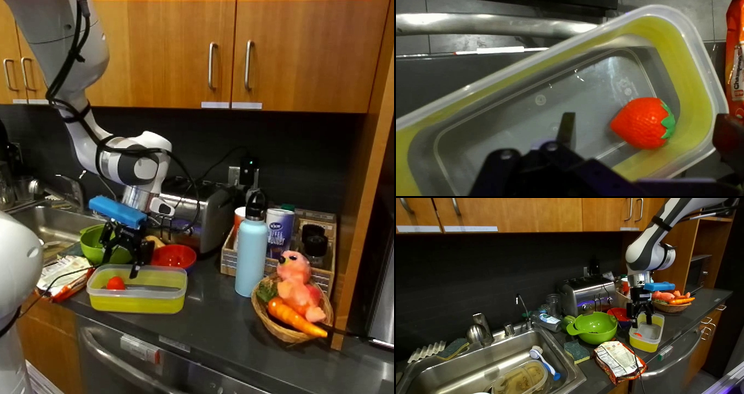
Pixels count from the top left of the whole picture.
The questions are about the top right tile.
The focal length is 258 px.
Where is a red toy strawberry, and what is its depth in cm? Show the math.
Position in the image: (642, 123)
Opposite edges: (628, 143), (663, 101)
Size in pixels = √((663 - 628)² + (143 - 101)²) = 55 px
Physical size ≈ 4.3 cm
Depth = focal length × physical size / size in pixels = 258 × 4.3 / 55 = 20.2 cm
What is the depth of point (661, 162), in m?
0.190
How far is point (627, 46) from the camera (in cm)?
23.5
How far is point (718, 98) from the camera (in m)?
0.180
